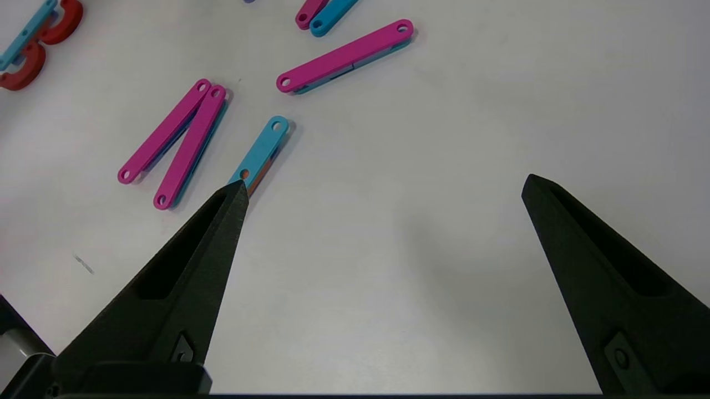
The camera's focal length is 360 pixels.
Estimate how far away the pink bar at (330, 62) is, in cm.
31.4
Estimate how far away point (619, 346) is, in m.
0.077
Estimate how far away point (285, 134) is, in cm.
31.2
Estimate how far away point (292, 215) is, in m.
0.296
